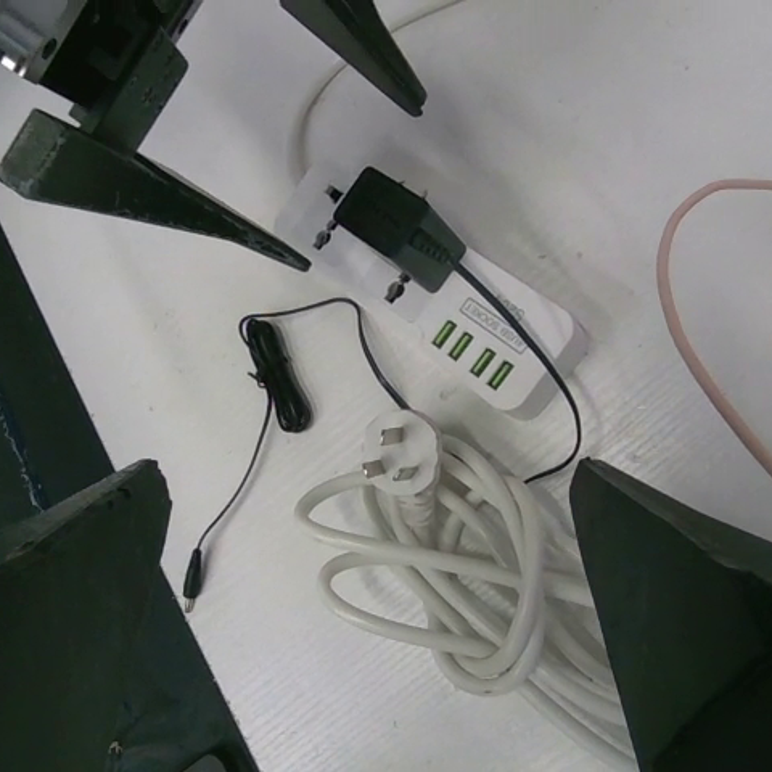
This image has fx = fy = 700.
Query: What lateral offset separates the plug from the gripper's fingertips?
Result: right 10 millimeters
Query: How far should I advance the hand so its fingertips are level with the plug?
Result: 134 millimeters
